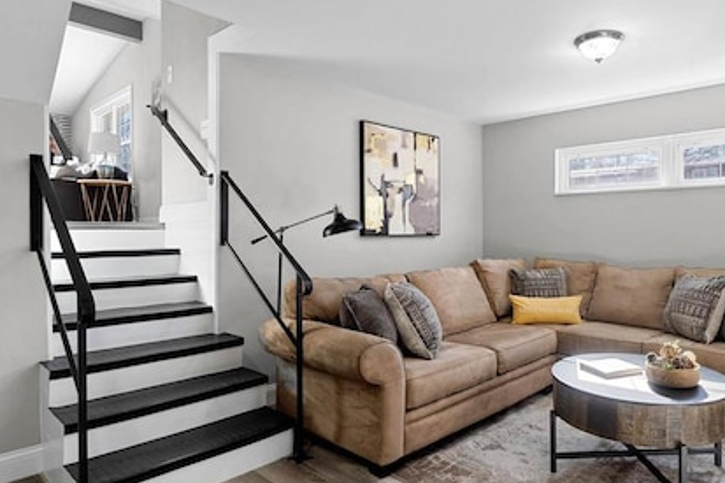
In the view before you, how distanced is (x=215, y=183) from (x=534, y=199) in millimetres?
3121

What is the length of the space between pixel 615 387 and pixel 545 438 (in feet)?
2.54

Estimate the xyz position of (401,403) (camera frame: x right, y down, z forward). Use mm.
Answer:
(214, 839, 2647)

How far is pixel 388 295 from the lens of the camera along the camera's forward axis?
323 centimetres

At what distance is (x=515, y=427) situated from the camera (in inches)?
124

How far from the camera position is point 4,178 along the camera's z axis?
114 inches

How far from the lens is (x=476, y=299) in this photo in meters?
4.21

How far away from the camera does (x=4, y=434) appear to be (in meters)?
2.86

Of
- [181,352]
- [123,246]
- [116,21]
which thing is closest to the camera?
[181,352]

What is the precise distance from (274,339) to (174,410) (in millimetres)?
640

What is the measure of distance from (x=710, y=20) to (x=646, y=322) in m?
2.27

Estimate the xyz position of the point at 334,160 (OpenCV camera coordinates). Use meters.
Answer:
(-0.20, -0.65, 4.17)

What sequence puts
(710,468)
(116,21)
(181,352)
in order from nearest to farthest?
(710,468), (181,352), (116,21)

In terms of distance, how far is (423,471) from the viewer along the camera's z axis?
8.74 feet

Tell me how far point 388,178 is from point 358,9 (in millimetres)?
1907

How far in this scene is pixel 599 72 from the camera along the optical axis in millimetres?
3625

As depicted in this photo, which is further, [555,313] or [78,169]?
[78,169]

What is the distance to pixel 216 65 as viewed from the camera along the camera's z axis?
3534 mm

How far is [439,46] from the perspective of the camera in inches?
128

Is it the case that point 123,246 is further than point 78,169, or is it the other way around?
point 78,169

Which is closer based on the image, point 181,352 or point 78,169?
point 181,352

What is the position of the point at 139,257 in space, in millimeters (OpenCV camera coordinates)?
(-1539, 111, 3897)

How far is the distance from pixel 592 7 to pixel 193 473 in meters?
3.10
